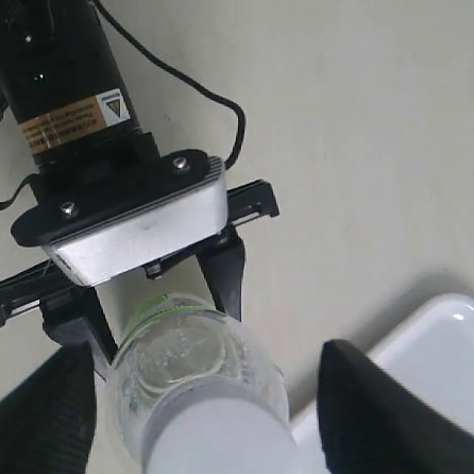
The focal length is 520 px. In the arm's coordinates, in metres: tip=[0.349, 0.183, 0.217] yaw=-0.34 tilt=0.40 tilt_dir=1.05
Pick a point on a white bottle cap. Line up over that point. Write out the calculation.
White bottle cap: pixel (226, 463)
Going straight down, the gripper lands at: (191, 341)
Offset right in the picture ≈ 0.005 m
Offset up in the picture ≈ -0.020 m
Picture right, in the arm's axes = (cos(yaw), sin(yaw)) = (cos(-0.34), sin(-0.34)) = (0.943, -0.333)
Picture up, in the arm's axes = (-sin(yaw), cos(yaw)) = (0.333, 0.943)
Move = offset right × picture right + offset up × picture up = 0.005 × (0.943, -0.333) + (-0.020) × (0.333, 0.943) = (-0.002, -0.021) m
Target = tip + move = (0.349, 0.183) + (-0.002, -0.021) = (0.347, 0.162) m
Distance to move = √((-0.002)² + (-0.021)²) = 0.021 m
Lined up before moving (within 0.02 m)? 0.021 ≥ 0.02, so no
